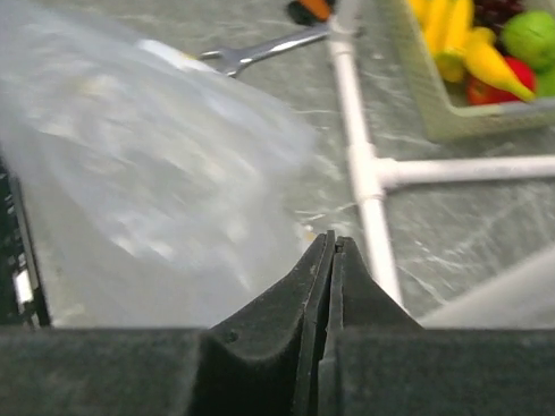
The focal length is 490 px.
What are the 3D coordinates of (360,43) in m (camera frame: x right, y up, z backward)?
(0.111, 0.220, -0.640)

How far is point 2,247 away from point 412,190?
1.382ft

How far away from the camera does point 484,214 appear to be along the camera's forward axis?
55.0 centimetres

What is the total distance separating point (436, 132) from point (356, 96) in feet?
0.342

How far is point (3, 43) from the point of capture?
0.933 feet

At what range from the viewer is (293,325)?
82mm

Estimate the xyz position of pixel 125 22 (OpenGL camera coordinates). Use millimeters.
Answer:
(-185, 230, -630)

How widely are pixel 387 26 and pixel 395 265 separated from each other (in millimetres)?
322

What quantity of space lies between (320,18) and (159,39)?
0.675 feet

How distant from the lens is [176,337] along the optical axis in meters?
0.035

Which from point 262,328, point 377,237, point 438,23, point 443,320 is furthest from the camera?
point 438,23

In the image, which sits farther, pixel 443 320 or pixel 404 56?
pixel 404 56

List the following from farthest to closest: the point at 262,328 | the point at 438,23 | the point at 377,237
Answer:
the point at 438,23 → the point at 377,237 → the point at 262,328

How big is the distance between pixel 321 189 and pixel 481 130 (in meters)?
0.216

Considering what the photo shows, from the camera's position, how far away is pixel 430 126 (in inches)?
22.19

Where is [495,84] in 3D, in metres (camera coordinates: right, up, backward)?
(0.243, 0.138, -0.514)

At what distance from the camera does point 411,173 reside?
0.538 metres

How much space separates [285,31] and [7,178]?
35.9 centimetres

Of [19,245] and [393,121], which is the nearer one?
[19,245]

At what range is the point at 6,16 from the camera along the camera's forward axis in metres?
0.282

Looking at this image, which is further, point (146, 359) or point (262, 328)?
point (262, 328)

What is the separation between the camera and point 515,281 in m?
0.240

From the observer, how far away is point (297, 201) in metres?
0.546
